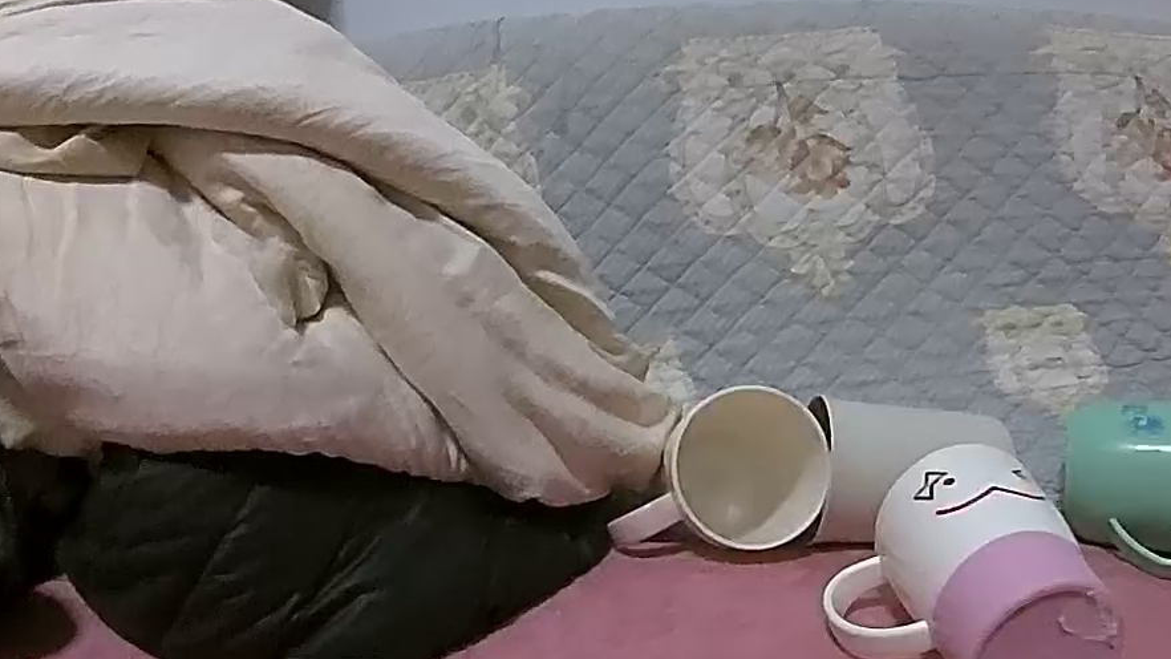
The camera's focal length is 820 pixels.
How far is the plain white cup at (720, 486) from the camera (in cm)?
40.7
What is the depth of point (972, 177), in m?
0.55
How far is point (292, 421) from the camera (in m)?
0.28
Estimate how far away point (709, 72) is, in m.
0.56
